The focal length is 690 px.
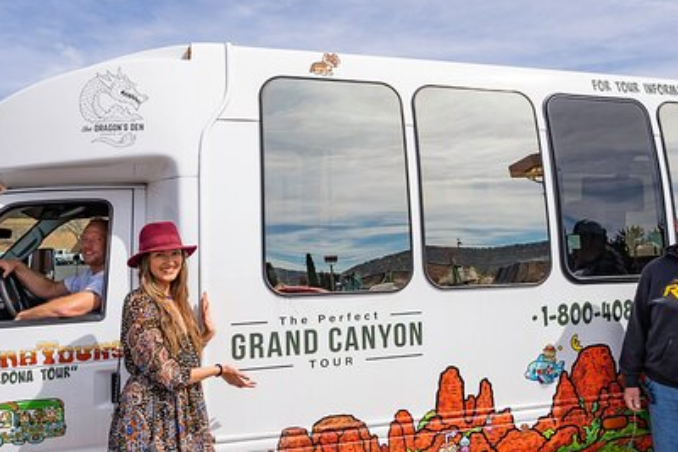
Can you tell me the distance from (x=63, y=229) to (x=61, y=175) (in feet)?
1.12

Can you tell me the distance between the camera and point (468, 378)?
398 cm

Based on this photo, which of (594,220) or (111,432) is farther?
(594,220)

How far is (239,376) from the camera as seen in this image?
11.3 ft

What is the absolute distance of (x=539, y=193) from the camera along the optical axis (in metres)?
4.21

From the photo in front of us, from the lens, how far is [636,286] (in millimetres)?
4289

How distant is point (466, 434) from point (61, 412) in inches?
87.3

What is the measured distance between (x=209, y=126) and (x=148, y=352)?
125 centimetres

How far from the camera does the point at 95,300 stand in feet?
12.3

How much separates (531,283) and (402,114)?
4.24 feet

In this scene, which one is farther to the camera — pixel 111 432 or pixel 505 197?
pixel 505 197

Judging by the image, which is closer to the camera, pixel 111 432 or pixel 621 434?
pixel 111 432

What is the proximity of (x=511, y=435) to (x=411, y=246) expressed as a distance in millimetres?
1307

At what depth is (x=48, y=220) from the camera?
3.91m

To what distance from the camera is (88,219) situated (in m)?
3.90

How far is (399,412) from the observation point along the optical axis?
3860 millimetres

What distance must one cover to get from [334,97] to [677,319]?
229 cm

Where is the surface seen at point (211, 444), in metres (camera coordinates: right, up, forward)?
(-0.61, -1.05, 3.37)

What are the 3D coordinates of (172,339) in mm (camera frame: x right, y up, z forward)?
(-756, -516, 3184)

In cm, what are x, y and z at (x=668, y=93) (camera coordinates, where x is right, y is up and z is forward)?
(229, 92, 461)

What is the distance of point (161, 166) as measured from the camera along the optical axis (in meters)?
3.71
